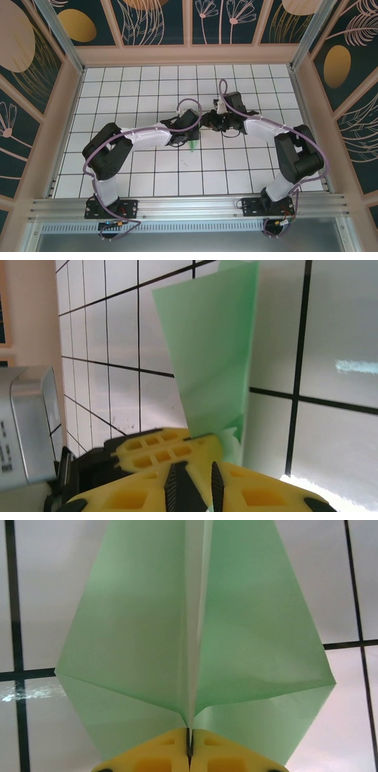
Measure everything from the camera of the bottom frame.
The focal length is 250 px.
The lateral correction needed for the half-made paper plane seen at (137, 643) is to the left.
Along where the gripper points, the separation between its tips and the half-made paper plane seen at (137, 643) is 4.3 centimetres.
